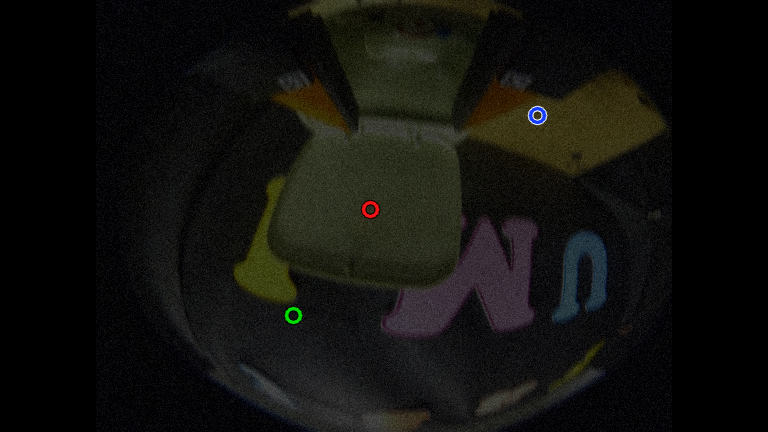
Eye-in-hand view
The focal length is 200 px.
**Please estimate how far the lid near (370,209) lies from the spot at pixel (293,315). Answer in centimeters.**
32 cm

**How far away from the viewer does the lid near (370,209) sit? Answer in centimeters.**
19 cm

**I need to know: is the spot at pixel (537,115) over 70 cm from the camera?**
no

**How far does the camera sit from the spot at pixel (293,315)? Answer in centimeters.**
31 cm

